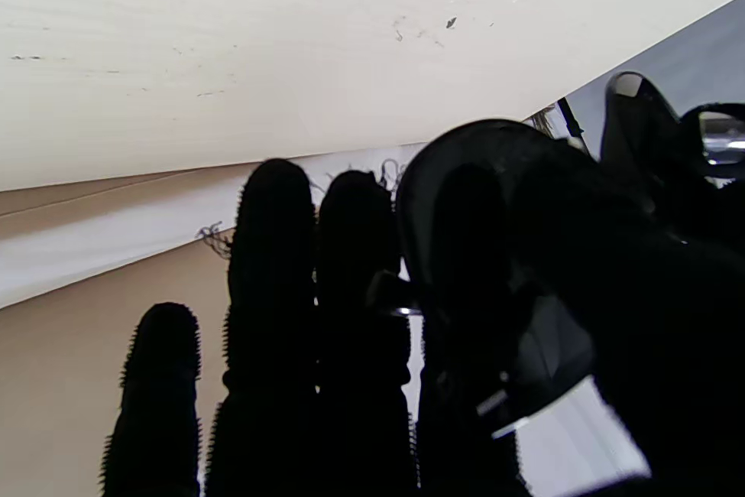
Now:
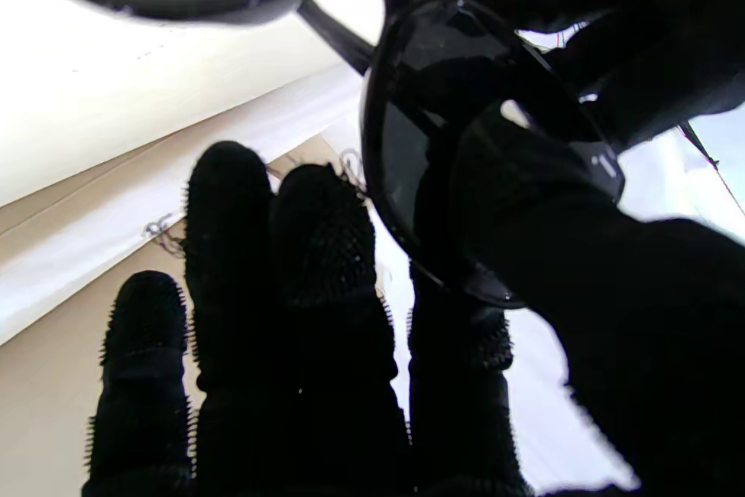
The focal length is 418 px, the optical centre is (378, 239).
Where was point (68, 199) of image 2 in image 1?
[78, 201]
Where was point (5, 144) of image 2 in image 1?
[54, 132]
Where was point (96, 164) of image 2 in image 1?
[118, 175]
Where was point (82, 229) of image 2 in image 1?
[82, 231]
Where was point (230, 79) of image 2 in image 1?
[264, 135]
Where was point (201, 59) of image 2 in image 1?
[249, 111]
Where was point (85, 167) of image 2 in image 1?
[107, 175]
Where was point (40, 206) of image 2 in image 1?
[50, 199]
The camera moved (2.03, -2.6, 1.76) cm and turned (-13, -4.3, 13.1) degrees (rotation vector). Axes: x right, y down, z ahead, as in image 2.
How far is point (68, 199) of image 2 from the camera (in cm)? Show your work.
In image 1: (78, 201)
Lens distortion: small
Without the rotation = (78, 201) rotated by (13, 4.3, -13.1) degrees = (104, 173)
Parallax in x = 104 - 68 = 36 px
Pixels from centre = 104 - 378 = -274 px
Depth = (focal length * move right - pixels from centre * move ahead) / parallax = (418 * 2.03 - (-274) * 1.76) / 36 = (848.54 - (-482.24)) / 36 = 1330.78 / 36 = 37.0 cm
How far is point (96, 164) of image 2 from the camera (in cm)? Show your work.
In image 1: (118, 175)
Lens distortion: small
Without the rotation = (118, 175) rotated by (13, 4.3, -13.1) degrees = (131, 138)
Parallax in x = 131 - 96 = 35 px
Pixels from centre = 131 - 378 = -247 px
Depth = (focal length * move right - pixels from centre * move ahead) / parallax = (418 * 2.03 - (-247) * 1.76) / 35 = (848.54 - (-434.72)) / 35 = 1283.26 / 35 = 36.7 cm
